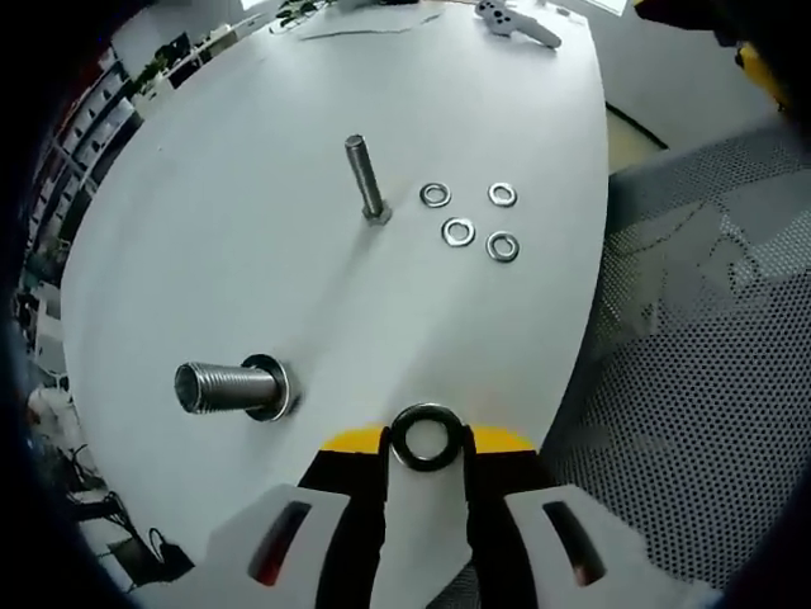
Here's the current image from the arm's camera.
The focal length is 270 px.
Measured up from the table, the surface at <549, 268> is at 0.0 centimeters.
